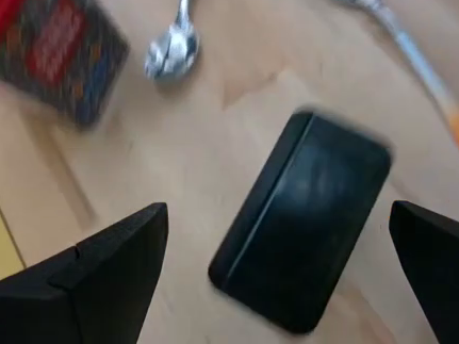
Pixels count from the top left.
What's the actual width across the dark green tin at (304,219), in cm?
3.0 cm.
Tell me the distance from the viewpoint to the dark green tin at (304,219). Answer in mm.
89 mm.
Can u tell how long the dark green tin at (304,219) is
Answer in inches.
2.1 in.
